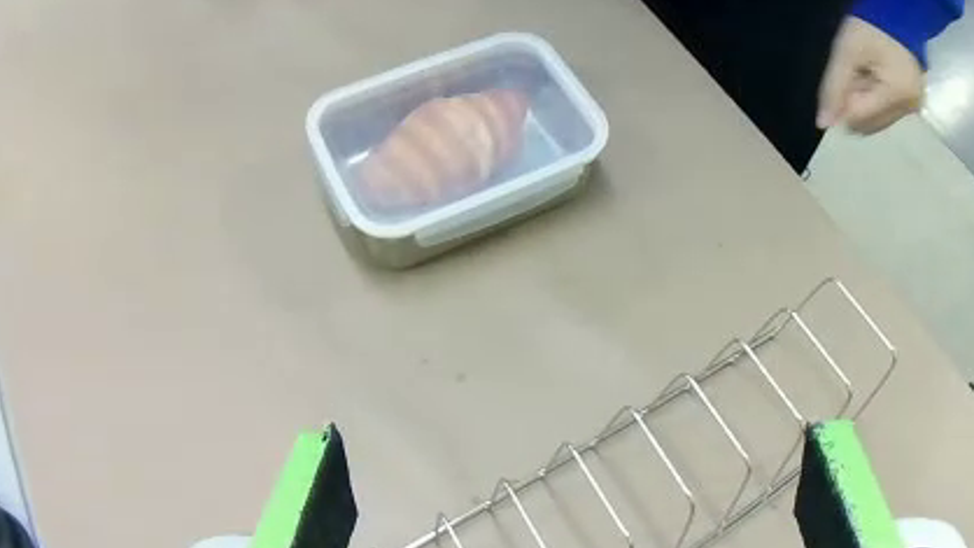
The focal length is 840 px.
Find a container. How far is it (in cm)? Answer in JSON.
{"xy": [567, 129], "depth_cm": 62.3}
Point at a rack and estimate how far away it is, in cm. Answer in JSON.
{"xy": [572, 537], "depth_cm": 46.6}
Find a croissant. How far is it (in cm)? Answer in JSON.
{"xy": [448, 150], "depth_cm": 58.9}
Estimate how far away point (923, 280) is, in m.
1.60
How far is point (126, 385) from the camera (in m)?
0.51
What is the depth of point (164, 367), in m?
0.52
